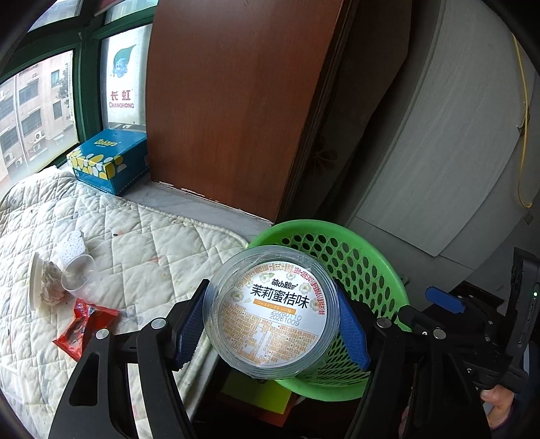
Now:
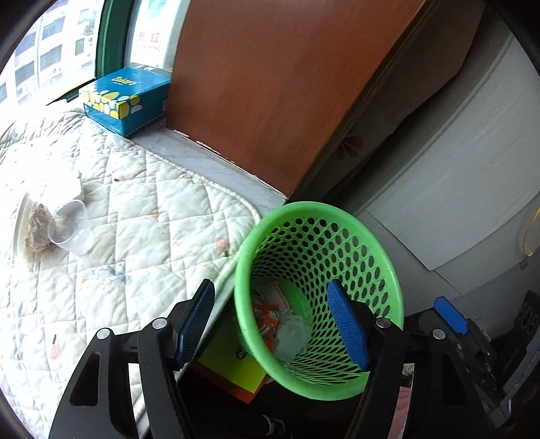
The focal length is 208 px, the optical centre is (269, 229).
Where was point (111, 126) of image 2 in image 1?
[102, 186]
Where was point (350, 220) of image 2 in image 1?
[335, 229]
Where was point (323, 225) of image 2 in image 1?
[310, 239]
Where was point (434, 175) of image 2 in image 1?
[410, 163]
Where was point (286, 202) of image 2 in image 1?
[271, 226]
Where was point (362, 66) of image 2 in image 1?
[304, 84]
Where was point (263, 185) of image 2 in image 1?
[249, 216]
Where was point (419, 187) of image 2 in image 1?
[400, 180]
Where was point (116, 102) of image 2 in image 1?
[103, 164]
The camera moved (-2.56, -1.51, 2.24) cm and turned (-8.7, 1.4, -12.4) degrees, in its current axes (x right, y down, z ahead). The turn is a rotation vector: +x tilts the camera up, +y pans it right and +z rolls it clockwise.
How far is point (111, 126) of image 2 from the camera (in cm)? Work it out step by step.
Same point in image 1: (102, 186)
Lens distortion: too large to triangulate
Estimated depth ≈ 29.0 cm
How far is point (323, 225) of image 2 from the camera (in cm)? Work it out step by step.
Same point in image 1: (310, 239)
Lens distortion: small
Corrected for the turn = (310, 239) rotated by (8.7, -1.4, 12.4) degrees = (305, 216)
Disparity in x = 305 - 323 = -18 px
Pixels from centre = 305 - 269 = 36 px
Depth = (focal length · move right - pixels from centre · move ahead) / disparity = (208 · (-2.56) - 36 · 2.24) / (-18) = (-532.48 - 80.64) / (-18) = -613.12 / (-18) = 34.1 cm
